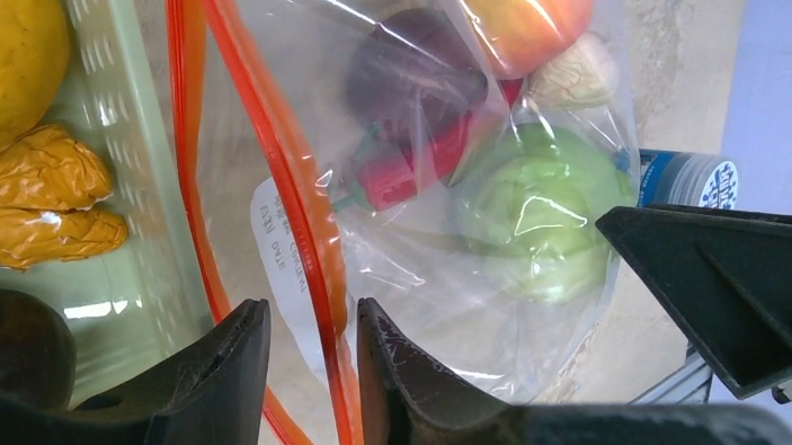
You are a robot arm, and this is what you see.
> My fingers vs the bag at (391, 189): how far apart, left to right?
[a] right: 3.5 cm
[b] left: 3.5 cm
[a]
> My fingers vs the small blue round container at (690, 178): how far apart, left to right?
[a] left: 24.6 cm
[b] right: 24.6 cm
[b]
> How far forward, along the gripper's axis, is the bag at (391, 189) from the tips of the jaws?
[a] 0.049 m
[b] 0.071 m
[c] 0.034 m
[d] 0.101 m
[d]
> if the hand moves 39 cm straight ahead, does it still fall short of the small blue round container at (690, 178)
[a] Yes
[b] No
[b]
